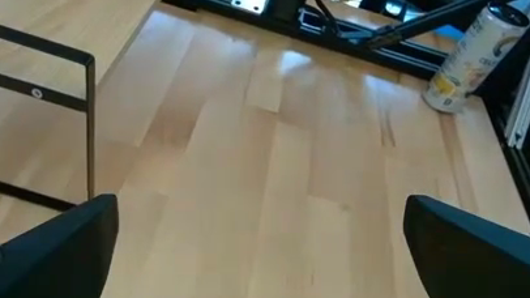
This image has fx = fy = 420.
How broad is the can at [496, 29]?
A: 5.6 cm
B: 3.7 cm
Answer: A: 5.6 cm
